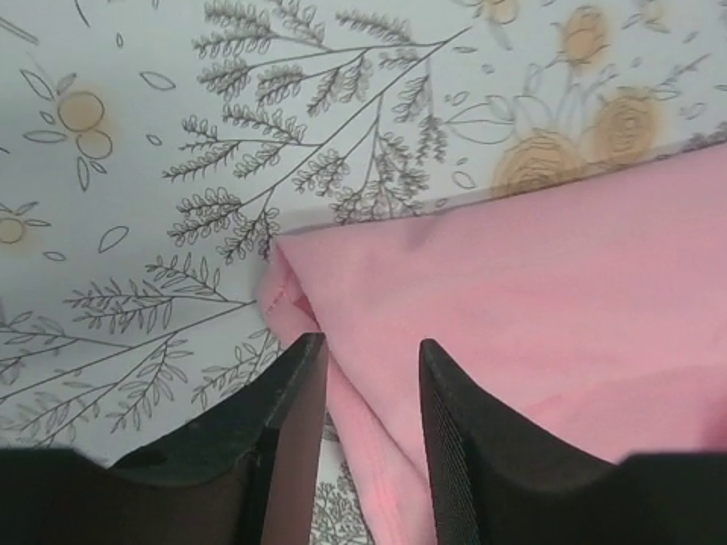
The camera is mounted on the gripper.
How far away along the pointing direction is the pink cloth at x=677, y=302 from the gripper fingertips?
Estimated 6.8 centimetres.
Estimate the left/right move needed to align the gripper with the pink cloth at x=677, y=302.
12.8 centimetres right.
